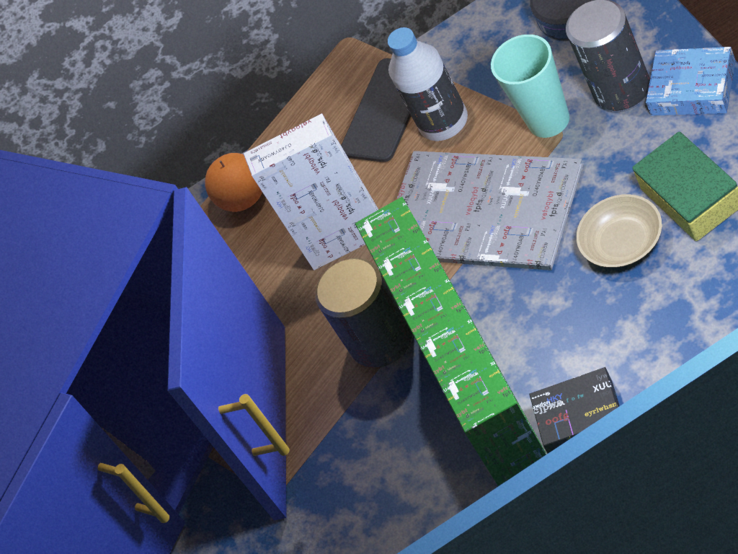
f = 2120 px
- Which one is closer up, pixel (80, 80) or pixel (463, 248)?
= pixel (463, 248)
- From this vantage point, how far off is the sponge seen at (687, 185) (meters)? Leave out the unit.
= 2.22
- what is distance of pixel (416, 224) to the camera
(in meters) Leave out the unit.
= 2.10
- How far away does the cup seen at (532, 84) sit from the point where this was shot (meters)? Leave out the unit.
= 2.28
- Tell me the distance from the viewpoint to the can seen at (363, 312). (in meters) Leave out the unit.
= 2.19
